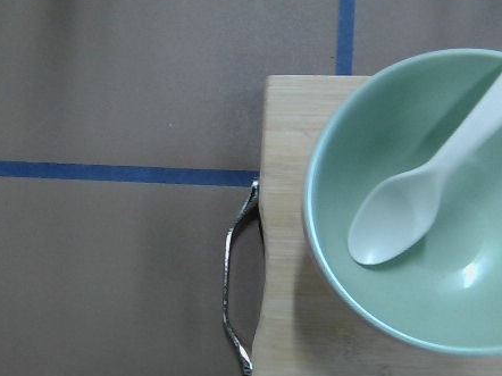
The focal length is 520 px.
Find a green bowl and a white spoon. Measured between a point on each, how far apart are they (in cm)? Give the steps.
Green bowl: pixel (498, 278), depth ≈ 26.0 cm
White spoon: pixel (396, 214), depth ≈ 26.4 cm
Gap across the image ≈ 5.9 cm
Depth gap = 26.4 - 26.0 = 0.4 cm
Distance = √(gap across the image² + depth gap²) = √(5.9² + 0.4²) = 5.9 cm
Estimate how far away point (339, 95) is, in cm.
31.0
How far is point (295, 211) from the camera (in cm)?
30.3
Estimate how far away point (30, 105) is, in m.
0.341
